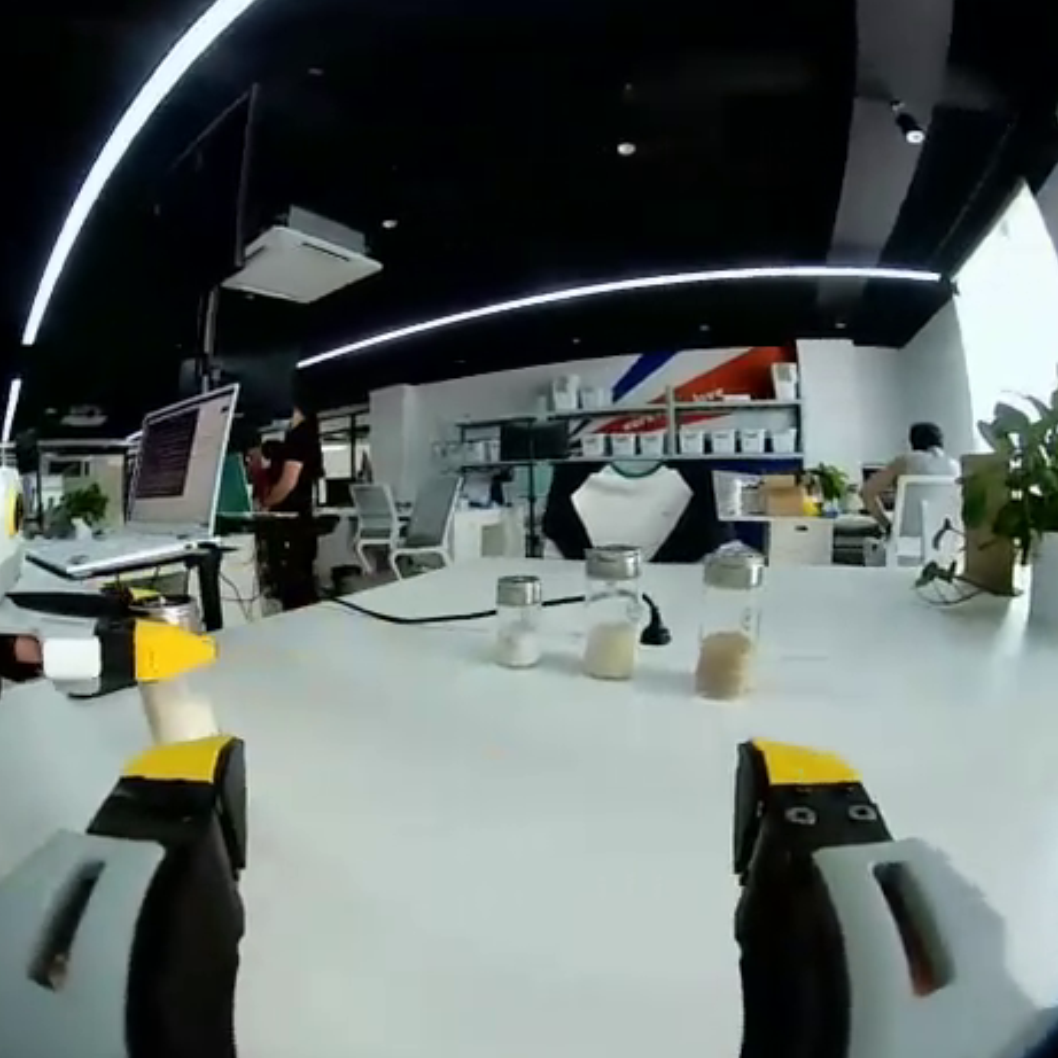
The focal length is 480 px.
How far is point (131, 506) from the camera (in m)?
0.762
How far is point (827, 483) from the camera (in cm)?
250.4
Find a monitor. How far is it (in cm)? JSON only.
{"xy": [182, 439], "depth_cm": 70.3}
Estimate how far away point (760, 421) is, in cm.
430.9
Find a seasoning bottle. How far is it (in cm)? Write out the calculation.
Position in the image: (616, 604)
Opposite edges: (587, 612), (642, 613)
Size in pixels = √((642 - 587)² + (613 - 612)²) = 55 px
True size ≈ 5.1 cm
Depth = focal length · true size / size in pixels = 480 · 5.1 / 55 = 44.5 cm
